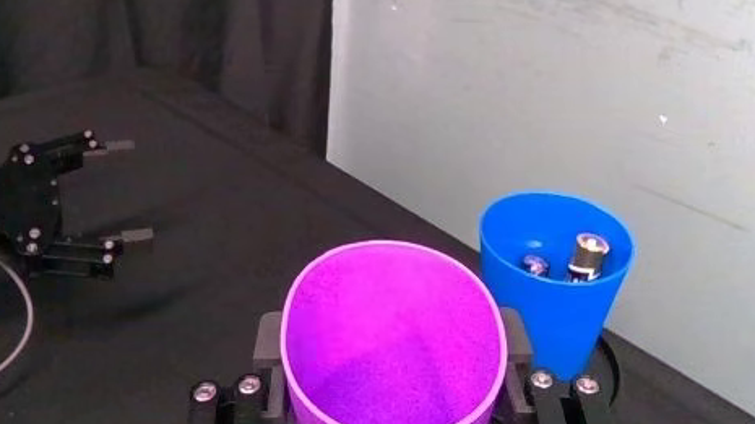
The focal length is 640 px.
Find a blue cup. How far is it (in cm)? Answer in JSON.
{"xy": [557, 291], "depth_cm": 24.4}
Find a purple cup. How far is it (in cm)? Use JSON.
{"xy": [393, 363], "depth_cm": 17.2}
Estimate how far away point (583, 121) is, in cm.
76.3
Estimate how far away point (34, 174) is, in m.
0.405
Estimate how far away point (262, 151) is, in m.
0.692
